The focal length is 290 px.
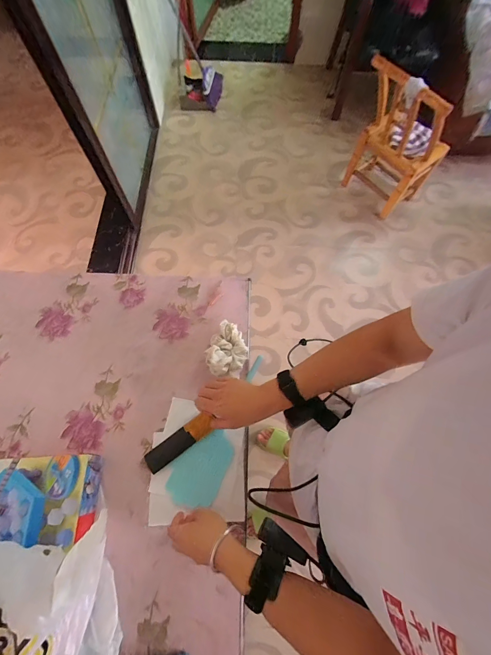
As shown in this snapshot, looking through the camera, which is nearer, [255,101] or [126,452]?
[126,452]

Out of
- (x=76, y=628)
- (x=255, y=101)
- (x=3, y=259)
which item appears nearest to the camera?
(x=76, y=628)

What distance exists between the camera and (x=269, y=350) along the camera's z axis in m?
1.472

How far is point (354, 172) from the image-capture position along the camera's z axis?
1.819 metres

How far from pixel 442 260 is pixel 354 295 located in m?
0.551

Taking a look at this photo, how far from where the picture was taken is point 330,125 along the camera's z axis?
215.0 centimetres

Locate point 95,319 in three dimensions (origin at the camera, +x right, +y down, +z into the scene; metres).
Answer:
(-0.332, -0.018, 0.648)

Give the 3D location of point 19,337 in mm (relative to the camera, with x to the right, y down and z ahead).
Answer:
(-487, 21, 631)

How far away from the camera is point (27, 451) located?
55.2 cm

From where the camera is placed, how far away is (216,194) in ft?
5.664

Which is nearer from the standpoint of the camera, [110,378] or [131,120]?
[110,378]

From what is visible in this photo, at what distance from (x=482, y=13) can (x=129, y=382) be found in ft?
8.996

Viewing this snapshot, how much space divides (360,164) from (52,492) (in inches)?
81.27

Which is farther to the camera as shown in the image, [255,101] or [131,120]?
[255,101]

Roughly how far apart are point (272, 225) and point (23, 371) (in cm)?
147.3

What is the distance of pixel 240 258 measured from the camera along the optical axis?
1.633 metres

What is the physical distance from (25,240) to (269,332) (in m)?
1.430

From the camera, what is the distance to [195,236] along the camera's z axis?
165.1 cm

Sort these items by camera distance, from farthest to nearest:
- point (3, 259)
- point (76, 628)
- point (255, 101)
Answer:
point (255, 101) > point (3, 259) > point (76, 628)

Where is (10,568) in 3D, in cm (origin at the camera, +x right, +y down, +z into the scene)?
(-31.9, 32.8, 39.9)

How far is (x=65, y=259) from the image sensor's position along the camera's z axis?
1.614 meters

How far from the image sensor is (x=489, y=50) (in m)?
1.604

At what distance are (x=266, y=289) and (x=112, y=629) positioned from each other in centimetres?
137.5
